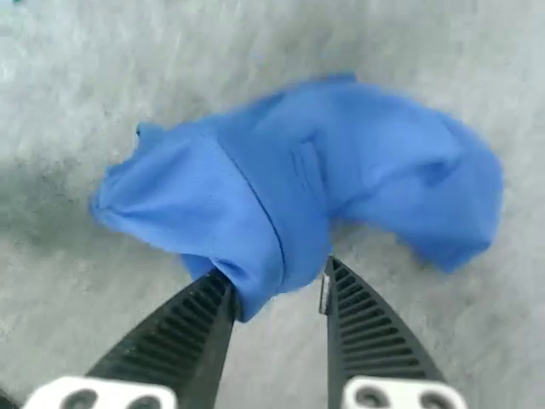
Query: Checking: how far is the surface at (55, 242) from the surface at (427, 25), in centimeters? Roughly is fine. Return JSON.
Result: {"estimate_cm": 30}
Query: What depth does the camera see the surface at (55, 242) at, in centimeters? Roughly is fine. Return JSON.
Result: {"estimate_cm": 25}
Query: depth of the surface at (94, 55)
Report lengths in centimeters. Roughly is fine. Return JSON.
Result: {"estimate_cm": 25}
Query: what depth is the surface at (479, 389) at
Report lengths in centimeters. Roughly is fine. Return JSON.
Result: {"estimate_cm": 30}
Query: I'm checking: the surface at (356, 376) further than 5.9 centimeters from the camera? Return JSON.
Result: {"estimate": true}
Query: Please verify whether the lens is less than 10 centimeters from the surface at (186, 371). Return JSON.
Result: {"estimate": true}
